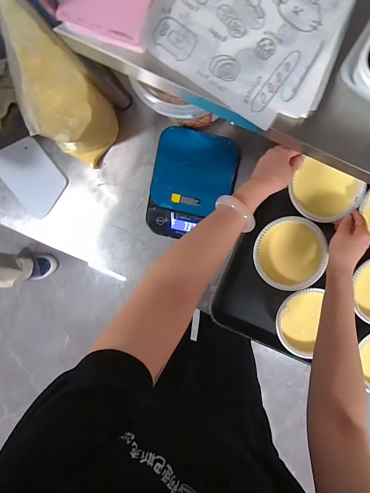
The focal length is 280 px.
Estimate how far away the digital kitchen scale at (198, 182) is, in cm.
53.8
